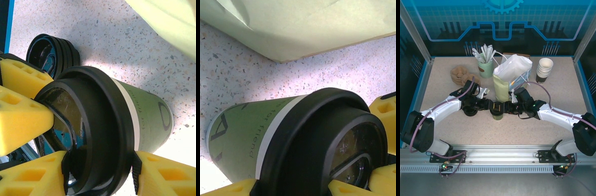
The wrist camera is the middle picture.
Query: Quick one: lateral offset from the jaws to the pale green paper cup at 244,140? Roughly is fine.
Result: 1 inch to the left
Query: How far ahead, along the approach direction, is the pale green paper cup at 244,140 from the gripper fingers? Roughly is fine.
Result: 1 inch
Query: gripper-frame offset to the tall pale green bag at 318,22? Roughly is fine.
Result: 1 inch to the right; 3 inches up; 3 inches forward
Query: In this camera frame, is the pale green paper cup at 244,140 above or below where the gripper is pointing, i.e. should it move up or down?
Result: Up
